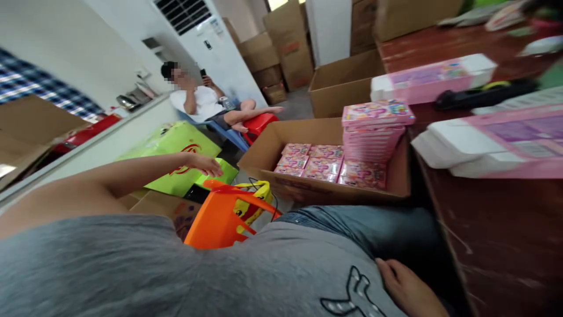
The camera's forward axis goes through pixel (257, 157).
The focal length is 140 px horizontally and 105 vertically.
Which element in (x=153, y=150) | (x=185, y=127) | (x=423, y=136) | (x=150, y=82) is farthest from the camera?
(x=150, y=82)

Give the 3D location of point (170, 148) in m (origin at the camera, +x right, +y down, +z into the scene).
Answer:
(-0.623, -0.089, 0.999)

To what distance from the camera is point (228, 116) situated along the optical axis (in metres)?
1.167

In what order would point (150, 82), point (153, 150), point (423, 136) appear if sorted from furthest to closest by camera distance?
1. point (150, 82)
2. point (153, 150)
3. point (423, 136)

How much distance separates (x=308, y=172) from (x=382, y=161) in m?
0.349

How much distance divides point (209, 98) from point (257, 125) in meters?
0.634

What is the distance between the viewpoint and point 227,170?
1.344 m

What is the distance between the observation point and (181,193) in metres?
1.141

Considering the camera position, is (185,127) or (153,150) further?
(185,127)

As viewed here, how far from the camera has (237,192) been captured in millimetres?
451

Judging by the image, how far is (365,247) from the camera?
1.144ft

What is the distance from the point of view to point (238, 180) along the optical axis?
137.0 cm

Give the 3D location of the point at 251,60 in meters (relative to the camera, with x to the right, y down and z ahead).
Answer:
(-0.079, -1.600, 1.750)

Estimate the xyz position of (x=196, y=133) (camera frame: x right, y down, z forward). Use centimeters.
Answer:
(-50.7, -26.0, 115.7)

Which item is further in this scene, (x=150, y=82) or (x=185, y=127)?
(x=150, y=82)

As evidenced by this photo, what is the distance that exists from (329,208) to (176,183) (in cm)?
109.0

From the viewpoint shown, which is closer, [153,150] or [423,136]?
[423,136]

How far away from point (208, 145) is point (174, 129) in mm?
300

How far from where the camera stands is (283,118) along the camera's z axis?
1.954 m

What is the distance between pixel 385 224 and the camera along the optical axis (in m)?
0.369

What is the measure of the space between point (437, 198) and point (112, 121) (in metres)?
2.157

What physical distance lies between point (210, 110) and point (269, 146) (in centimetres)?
87.7

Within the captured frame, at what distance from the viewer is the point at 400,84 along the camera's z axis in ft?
1.677
